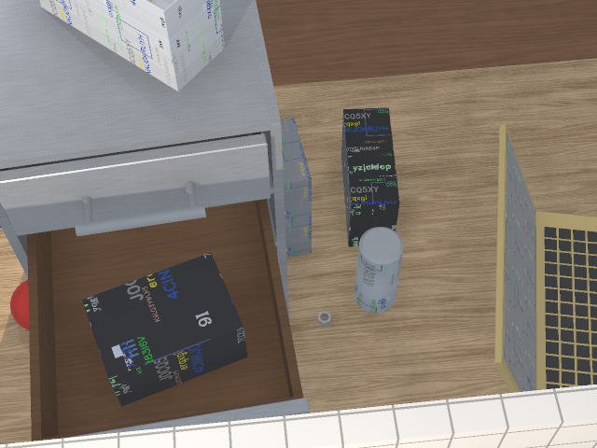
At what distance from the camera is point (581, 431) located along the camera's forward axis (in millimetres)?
544

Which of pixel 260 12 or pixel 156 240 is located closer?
pixel 156 240

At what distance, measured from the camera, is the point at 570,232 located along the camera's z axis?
1266 mm

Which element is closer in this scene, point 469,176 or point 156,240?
point 156,240

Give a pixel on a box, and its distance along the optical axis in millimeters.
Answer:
(166, 329), 813 millimeters

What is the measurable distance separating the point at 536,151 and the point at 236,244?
0.597m

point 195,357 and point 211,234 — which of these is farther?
point 211,234

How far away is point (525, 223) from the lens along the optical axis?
1.195 m

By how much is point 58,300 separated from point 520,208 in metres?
0.578

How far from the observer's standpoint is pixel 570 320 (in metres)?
1.196

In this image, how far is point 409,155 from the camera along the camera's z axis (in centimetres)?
135.4

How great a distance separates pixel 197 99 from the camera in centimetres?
79.5

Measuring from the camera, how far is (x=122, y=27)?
0.780m

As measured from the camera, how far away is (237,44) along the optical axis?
2.715ft

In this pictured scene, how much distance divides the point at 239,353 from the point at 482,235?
21.00 inches

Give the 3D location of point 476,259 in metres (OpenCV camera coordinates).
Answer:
(0.238, 0.048, 1.260)

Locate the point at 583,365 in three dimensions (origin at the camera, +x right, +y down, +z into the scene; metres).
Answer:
(0.352, 0.175, 1.163)

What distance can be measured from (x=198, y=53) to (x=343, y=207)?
1.800ft
